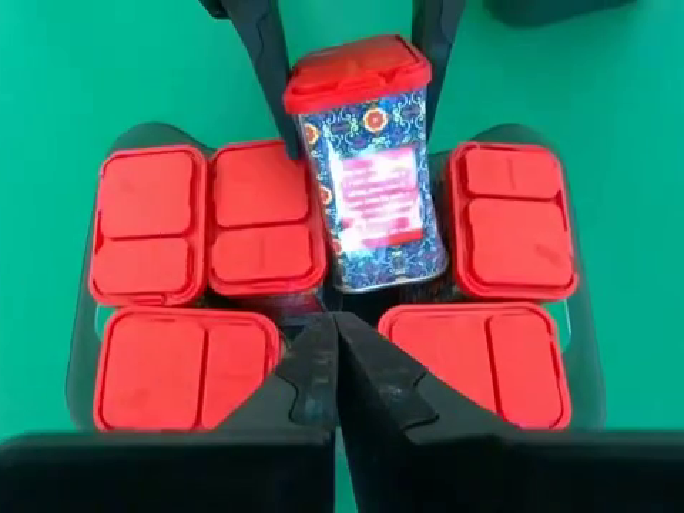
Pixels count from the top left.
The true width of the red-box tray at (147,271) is 0.046 meters.
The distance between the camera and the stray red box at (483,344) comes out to 0.168 meters.
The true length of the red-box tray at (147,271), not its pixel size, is 0.064 meters.
